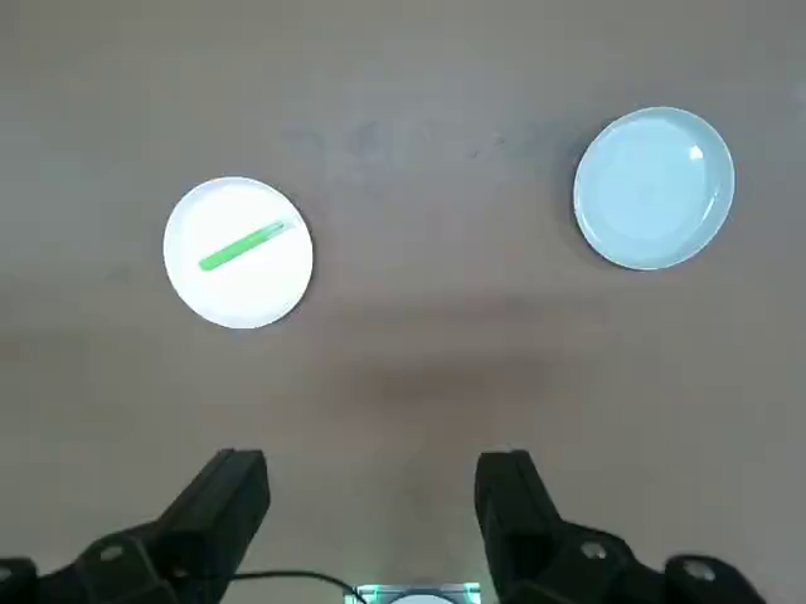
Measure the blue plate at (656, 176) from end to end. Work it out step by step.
Real size: about 18.6 cm
Edge pixels: (594, 247), (713, 128)
Apparent size = sqrt((713 - 594)^2 + (247 - 128)^2) = 168 px
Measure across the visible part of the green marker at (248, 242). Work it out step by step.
Real size: about 12.0 cm
Edge pixels: (201, 267), (285, 223)
Apparent size = sqrt((285 - 201)^2 + (267 - 223)^2) = 95 px
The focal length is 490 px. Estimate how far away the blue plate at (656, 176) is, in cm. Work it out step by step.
Depth = focal length * real size / apparent size = 490 * 18.6 / 168 = 54.2 cm
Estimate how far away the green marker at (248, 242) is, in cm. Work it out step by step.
Depth = focal length * real size / apparent size = 490 * 12.0 / 95 = 61.9 cm
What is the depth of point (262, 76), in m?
0.569
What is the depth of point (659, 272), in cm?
59.7
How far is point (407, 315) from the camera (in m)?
0.616
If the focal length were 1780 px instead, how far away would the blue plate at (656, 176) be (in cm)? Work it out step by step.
Depth = focal length * real size / apparent size = 1780 * 18.6 / 168 = 197.1 cm
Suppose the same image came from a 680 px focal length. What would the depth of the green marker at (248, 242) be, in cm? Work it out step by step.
Depth = focal length * real size / apparent size = 680 * 12.0 / 95 = 85.9 cm
